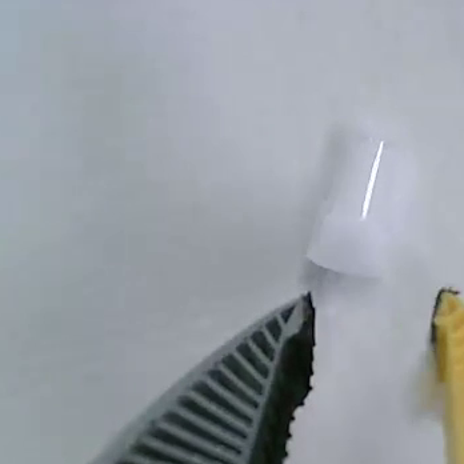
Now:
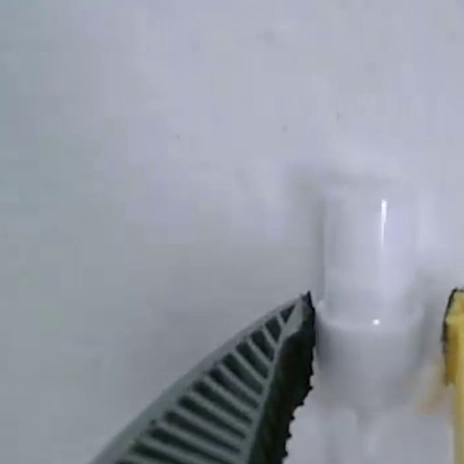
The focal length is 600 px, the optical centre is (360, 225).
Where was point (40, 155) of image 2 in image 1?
[186, 112]
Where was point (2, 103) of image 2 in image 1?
[171, 78]
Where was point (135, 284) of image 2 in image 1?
[225, 202]
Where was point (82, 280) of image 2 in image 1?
[192, 196]
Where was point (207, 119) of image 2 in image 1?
[289, 99]
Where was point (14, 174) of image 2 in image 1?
[168, 122]
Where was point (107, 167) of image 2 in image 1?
[224, 123]
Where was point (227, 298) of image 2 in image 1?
[280, 217]
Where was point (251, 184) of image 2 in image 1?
[308, 142]
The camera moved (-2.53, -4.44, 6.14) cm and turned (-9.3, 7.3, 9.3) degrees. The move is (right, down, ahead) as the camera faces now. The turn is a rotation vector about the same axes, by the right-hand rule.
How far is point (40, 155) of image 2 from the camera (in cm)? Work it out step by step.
Match in image 1: (186, 112)
Lens distortion: small
Without the rotation = (186, 112) rotated by (9.3, -7.3, -9.3) degrees = (64, 39)
Shift in y = 39 - 155 = -116 px
Pixels from centre = 39 - 225 = -186 px
Depth = (focal length · move down - pixels from centre · move ahead) / shift = (600 · (-4.44) - (-186) · 6.14) / (-116) = (-2664 - (-1142.04)) / (-116) = -1521.96 / (-116) = 13.1 cm
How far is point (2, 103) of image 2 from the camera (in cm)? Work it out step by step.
Match in image 1: (171, 78)
Lens distortion: small
Without the rotation = (171, 78) rotated by (9.3, -7.3, -9.3) degrees = (38, 2)
Shift in y = 2 - 103 = -101 px
Pixels from centre = 2 - 225 = -223 px
Depth = (focal length · move down - pixels from centre · move ahead) / shift = (600 · (-4.44) - (-223) · 6.14) / (-101) = (-2664 - (-1369.22)) / (-101) = -1294.78 / (-101) = 12.8 cm
